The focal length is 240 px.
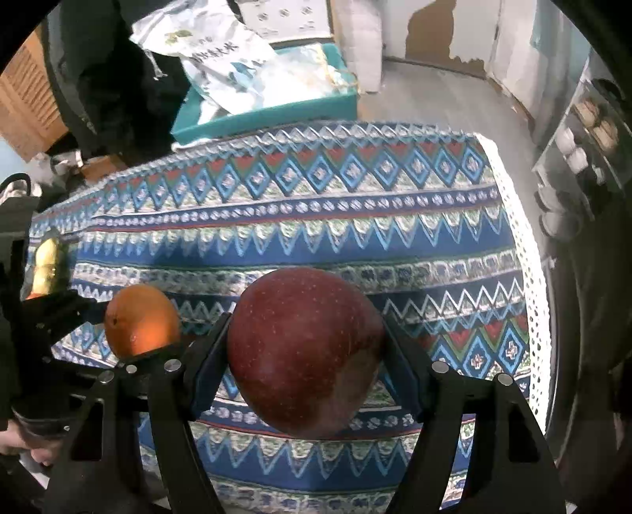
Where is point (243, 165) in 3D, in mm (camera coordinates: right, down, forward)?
(-73, -106, 268)

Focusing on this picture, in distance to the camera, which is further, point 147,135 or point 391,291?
point 147,135

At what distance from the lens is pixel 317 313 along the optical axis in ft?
0.257

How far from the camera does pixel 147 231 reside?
0.269 m

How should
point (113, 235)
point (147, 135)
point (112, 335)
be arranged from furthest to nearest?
point (147, 135) > point (113, 235) > point (112, 335)

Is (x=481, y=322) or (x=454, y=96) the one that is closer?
(x=481, y=322)

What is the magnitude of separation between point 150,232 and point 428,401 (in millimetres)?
325

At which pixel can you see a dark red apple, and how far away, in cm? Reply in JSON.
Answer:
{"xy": [304, 350], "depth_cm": 7.3}

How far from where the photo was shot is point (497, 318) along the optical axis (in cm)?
16.1

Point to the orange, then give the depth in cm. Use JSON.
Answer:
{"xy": [140, 322], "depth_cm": 13.3}

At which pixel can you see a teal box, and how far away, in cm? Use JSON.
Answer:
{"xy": [269, 115], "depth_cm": 36.0}

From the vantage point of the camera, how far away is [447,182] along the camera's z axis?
22.3cm

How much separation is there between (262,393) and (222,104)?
1.613ft

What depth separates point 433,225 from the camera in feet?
0.708

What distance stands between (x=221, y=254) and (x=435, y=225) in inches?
8.68

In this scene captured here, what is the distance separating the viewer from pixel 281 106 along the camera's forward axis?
347 mm

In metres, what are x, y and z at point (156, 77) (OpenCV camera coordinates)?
(-0.306, -0.365, 0.328)

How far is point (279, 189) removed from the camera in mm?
261

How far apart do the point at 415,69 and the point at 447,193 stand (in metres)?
1.337

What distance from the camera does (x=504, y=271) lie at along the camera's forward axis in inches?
6.68
